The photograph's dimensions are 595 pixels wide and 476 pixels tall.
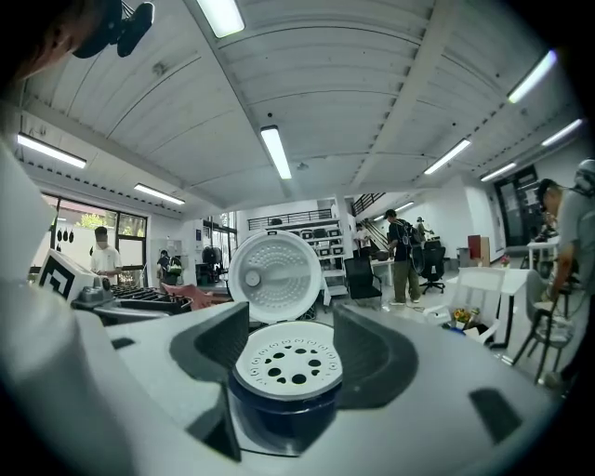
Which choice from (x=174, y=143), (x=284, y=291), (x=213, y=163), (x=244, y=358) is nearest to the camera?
(x=244, y=358)

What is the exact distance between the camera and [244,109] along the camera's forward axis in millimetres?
1141

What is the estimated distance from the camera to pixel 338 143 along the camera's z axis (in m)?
2.042

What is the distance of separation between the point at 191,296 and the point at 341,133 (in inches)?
130.96

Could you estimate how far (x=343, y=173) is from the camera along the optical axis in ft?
9.951

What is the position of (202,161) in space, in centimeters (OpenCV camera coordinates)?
(-150.9, -131.8, 202.5)

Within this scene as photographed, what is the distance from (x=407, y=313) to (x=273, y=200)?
3891mm

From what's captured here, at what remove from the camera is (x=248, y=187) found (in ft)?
10.592

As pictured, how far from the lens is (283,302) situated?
1.258 ft

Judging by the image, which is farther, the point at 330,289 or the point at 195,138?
the point at 330,289

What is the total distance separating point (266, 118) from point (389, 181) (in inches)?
146.82

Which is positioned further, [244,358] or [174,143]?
[174,143]

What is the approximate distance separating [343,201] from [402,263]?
2.152 meters

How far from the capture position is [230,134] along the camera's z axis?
62.95 inches

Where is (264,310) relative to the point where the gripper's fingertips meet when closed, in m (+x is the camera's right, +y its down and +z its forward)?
(-0.064, 0.154, 0.260)

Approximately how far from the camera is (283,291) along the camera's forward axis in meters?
0.390

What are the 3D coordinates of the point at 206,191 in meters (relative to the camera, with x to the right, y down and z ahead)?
(-2.055, -1.132, 3.114)

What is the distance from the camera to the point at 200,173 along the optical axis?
2.349m

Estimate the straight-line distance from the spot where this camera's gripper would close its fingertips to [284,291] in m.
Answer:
0.303

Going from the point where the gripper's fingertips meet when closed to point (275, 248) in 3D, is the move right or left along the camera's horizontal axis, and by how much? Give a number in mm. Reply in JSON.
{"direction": "left", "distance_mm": 34}

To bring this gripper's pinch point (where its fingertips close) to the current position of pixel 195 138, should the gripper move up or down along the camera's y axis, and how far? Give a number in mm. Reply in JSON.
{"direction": "up", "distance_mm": 1448}

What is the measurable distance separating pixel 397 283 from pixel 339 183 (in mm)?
2779

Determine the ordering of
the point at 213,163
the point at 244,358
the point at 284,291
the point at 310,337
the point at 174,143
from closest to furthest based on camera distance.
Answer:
the point at 244,358 → the point at 310,337 → the point at 284,291 → the point at 174,143 → the point at 213,163

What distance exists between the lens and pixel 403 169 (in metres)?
2.758

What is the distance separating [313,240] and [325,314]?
162.6cm

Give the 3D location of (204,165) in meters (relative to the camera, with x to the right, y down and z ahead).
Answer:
(-1.531, -1.300, 2.129)

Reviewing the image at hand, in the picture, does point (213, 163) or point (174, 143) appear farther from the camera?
point (213, 163)
